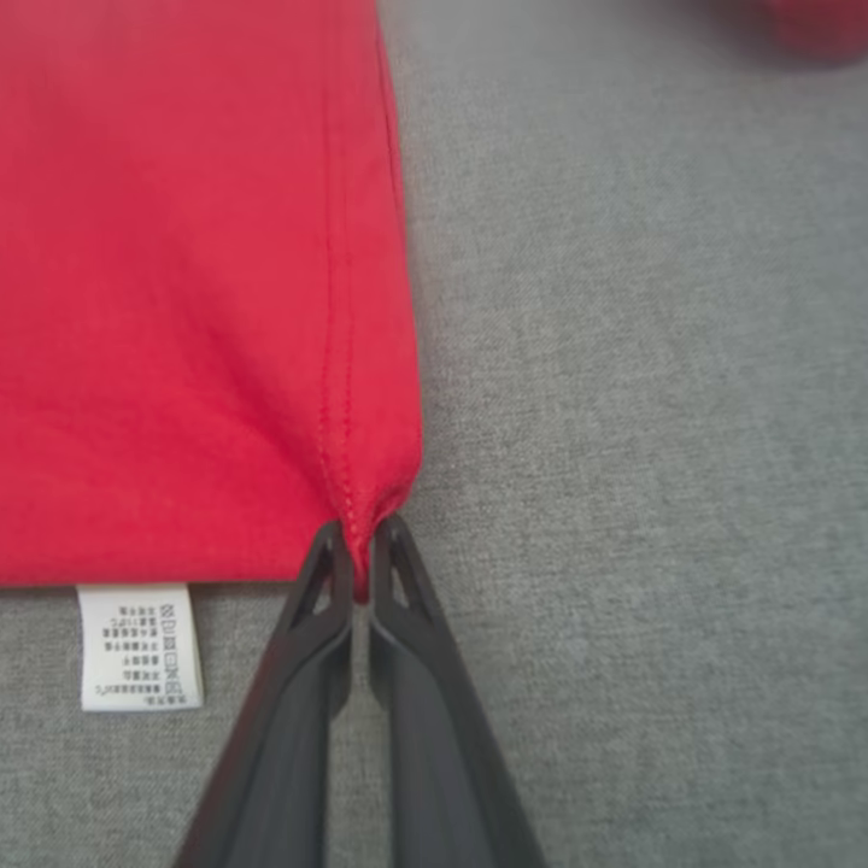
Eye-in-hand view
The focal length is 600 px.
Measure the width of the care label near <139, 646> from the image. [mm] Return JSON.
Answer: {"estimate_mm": 24}
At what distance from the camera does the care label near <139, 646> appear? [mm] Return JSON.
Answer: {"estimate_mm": 117}
